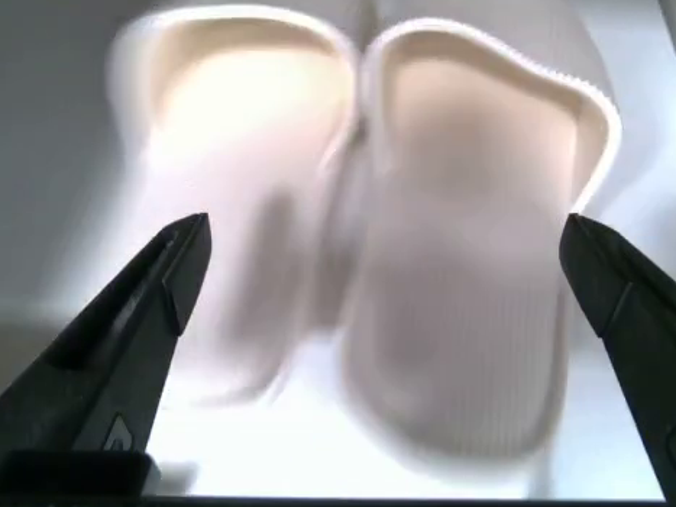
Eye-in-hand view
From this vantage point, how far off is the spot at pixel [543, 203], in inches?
The camera is 7.0 in from the spot at pixel [543, 203].

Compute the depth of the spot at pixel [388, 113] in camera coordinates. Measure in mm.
Somewhere near 182 mm.

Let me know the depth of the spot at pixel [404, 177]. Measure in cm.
18.3 cm from the camera.

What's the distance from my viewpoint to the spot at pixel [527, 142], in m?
0.184 m from the camera.

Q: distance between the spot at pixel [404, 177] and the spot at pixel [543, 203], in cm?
approx 5.4 cm

